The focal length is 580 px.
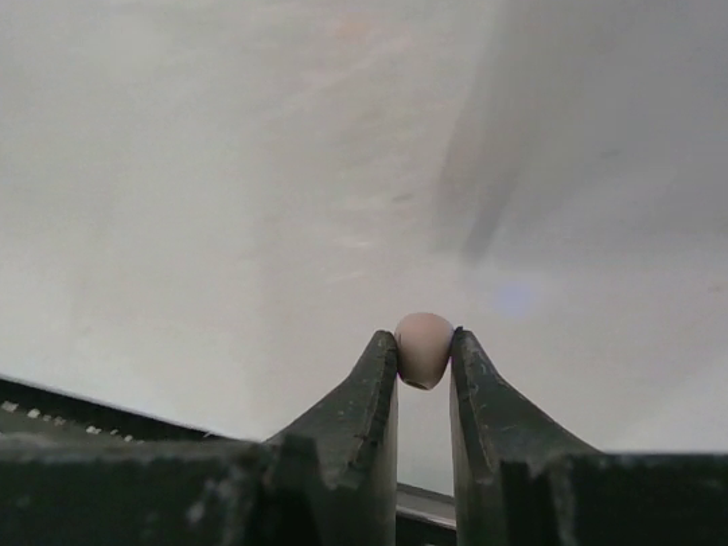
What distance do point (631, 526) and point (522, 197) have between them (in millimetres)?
111

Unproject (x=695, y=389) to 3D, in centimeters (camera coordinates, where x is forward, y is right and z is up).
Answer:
(17.3, 10.5, -3.7)

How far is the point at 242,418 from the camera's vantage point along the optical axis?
0.280m

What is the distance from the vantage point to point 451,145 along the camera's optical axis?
0.128 m

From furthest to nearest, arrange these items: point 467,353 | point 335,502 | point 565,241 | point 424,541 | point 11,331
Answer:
point 424,541, point 11,331, point 565,241, point 467,353, point 335,502

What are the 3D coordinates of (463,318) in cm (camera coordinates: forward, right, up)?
(17.6, 3.1, -1.4)

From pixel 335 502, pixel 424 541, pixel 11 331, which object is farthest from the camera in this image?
pixel 424 541

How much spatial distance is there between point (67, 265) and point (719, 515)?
0.717 feet

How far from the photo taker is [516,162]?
127 millimetres

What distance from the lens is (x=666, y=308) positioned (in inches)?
5.87

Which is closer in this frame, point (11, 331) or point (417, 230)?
point (417, 230)

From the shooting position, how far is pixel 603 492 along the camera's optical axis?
0.031 metres

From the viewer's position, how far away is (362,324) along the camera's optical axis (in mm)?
193

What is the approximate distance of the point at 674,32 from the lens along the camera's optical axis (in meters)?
0.096

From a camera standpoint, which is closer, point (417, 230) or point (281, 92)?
point (281, 92)

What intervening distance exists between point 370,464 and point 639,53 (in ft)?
0.283

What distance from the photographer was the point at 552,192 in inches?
5.14

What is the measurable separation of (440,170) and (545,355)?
0.078 metres

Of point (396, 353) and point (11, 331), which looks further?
point (11, 331)

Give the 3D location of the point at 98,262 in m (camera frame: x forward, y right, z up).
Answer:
(0.205, -0.088, 0.003)

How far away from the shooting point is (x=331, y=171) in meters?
0.145

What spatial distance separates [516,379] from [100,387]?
0.667 ft

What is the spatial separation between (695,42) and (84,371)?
278 millimetres
